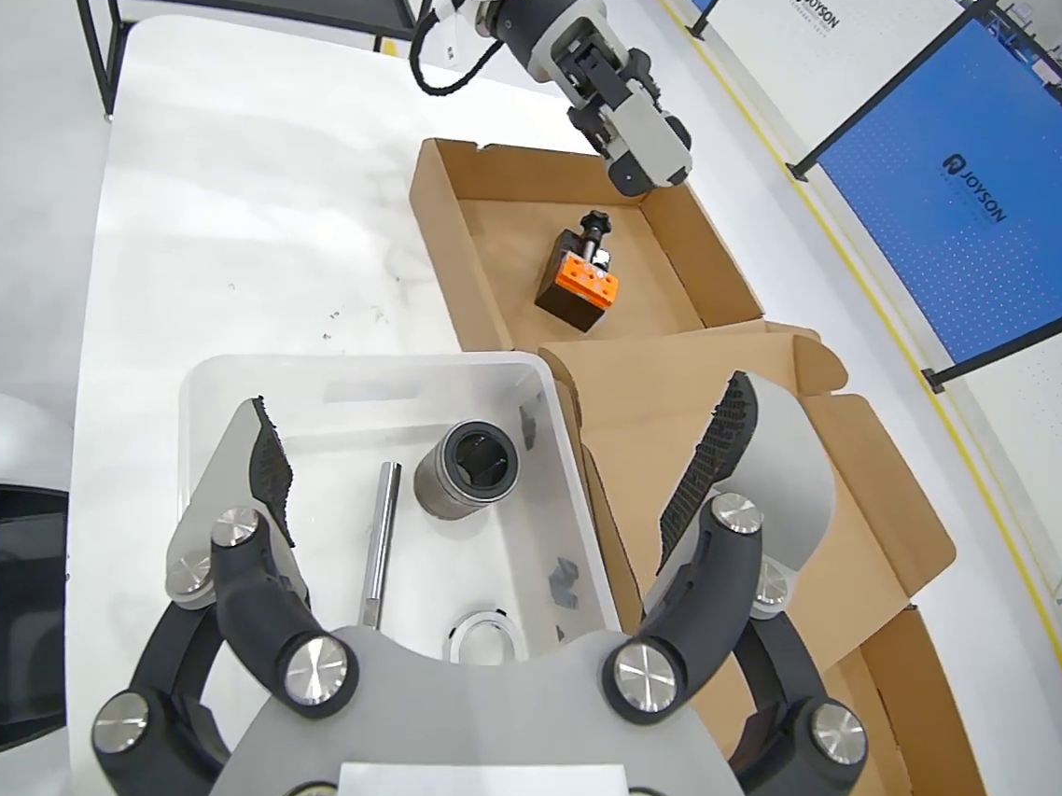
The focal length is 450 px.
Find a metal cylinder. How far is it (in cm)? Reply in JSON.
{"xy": [490, 465], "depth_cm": 28.8}
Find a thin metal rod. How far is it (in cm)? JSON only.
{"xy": [390, 472], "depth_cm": 31.1}
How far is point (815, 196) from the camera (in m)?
2.64
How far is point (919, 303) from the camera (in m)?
2.35
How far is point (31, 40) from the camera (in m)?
1.20
